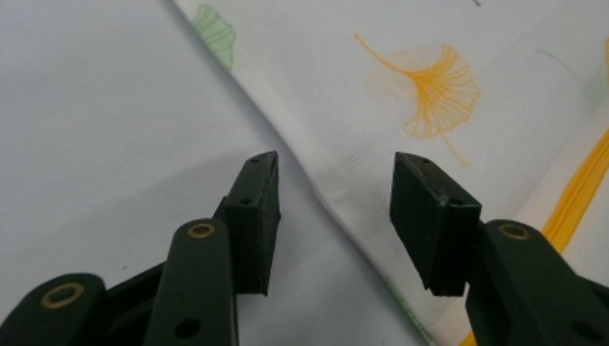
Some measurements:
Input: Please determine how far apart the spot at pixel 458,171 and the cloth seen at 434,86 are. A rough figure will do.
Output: 4 cm
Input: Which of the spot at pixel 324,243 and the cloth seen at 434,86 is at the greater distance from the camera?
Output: The cloth seen at 434,86
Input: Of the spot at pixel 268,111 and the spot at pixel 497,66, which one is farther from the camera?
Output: The spot at pixel 497,66
